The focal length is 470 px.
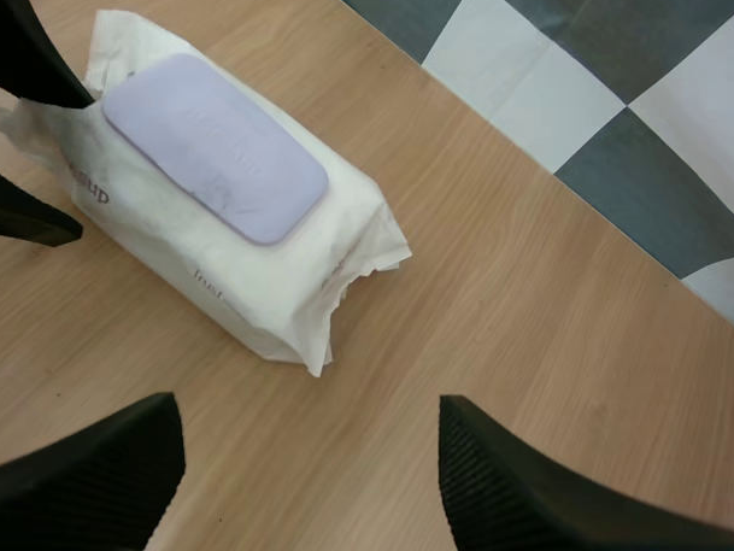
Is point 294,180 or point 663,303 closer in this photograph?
point 294,180

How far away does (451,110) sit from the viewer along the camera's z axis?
0.423 m

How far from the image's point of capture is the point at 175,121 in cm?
24.3

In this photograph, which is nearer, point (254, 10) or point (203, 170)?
point (203, 170)

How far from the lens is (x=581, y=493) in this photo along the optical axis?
0.221ft

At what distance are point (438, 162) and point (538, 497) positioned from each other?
35.5cm

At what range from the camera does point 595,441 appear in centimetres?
34.6

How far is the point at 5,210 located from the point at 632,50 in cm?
39.2

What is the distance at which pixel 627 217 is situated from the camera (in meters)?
0.425

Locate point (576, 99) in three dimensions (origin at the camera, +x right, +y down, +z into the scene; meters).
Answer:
(0.173, -0.145, 0.386)

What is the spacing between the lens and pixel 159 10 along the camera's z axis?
362 mm

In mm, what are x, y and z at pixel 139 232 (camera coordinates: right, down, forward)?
(-119, -23, 242)

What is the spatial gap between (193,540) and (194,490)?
0.081 feet

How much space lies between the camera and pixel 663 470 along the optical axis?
0.356m

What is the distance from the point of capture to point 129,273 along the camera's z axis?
28.3cm

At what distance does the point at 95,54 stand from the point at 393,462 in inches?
11.88

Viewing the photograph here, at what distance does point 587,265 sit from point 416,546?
27.1cm

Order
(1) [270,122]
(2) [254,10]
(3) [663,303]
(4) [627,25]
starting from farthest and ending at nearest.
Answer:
(3) [663,303] → (2) [254,10] → (4) [627,25] → (1) [270,122]

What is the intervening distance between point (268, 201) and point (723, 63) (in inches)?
12.00

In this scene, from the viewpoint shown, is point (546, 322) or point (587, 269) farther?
point (587, 269)

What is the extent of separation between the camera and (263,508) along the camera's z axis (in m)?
0.256

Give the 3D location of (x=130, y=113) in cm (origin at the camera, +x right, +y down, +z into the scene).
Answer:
(-12.0, -8.2, 23.6)

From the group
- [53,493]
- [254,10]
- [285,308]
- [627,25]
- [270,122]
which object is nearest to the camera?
[53,493]
